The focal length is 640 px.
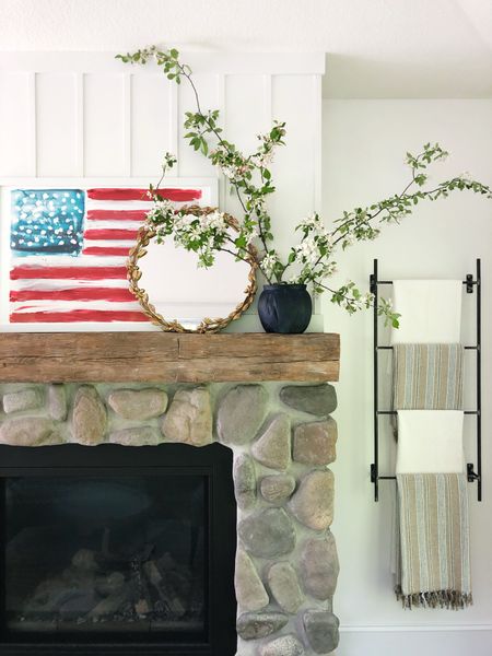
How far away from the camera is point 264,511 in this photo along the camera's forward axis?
226cm

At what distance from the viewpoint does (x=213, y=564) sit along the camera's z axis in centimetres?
239

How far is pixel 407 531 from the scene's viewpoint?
2596 mm

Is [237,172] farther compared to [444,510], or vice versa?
[444,510]

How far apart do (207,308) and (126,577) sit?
1.14 meters

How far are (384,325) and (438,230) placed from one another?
52 centimetres

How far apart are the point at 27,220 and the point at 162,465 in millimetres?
1018

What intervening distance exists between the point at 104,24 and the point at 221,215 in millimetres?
760

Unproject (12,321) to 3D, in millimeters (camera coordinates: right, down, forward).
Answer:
(-836, -22, 2287)

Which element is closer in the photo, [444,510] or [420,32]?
[420,32]

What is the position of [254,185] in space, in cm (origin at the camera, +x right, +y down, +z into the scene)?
(3, -52, 232)

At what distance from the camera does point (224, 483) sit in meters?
2.38

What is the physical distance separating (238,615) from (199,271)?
124 centimetres

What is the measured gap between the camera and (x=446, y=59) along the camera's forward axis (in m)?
2.36

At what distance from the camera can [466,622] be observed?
2.74 meters

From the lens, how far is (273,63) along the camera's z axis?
2311mm

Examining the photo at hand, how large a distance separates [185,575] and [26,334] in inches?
45.3

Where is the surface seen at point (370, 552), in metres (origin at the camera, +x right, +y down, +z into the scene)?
(0.53, 0.97, 2.75)

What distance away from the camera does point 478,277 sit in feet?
8.77

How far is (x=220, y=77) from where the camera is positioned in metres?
2.31
